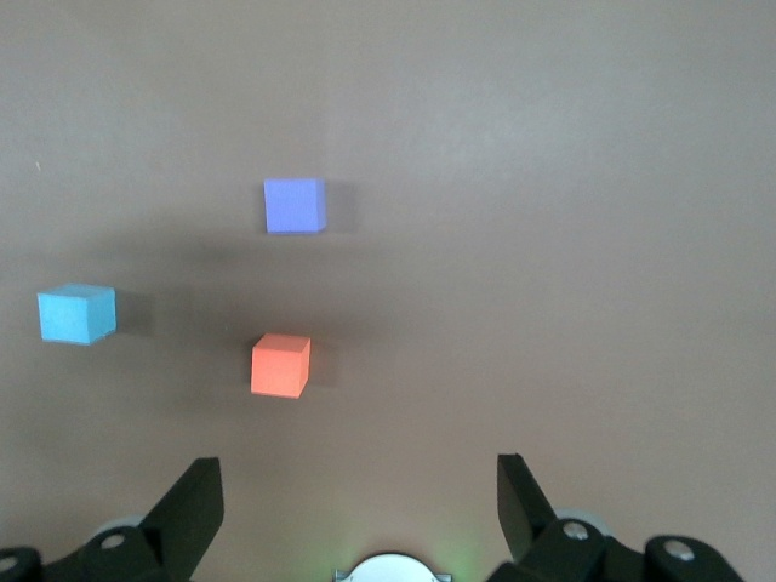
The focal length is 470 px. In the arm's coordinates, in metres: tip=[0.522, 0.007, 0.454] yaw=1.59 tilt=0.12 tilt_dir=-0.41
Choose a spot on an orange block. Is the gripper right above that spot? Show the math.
Orange block: at (281, 357)
Where the gripper would land: (397, 260)
Gap right in the picture: about -0.141 m
Gap up in the picture: about -0.112 m
Picture right, in the arm's axes = (cos(yaw), sin(yaw)) = (cos(1.59), sin(1.59)) = (-0.019, 1.000)
Picture up, in the arm's axes = (-sin(yaw), cos(yaw)) = (-1.000, -0.019)
Move = gap right * picture right + gap up * picture up = -0.141 * (-0.019, 1.000) + (-0.112) * (-1.000, -0.019) = (0.115, -0.139) m
Target = tip + move = (0.522, 0.007) + (0.115, -0.139) = (0.637, -0.132) m
Length of the move = sqrt(0.115^2 + (-0.139)^2) = 0.180 m
Lined up (within 0.02 m)? 0.180 >= 0.02, so no
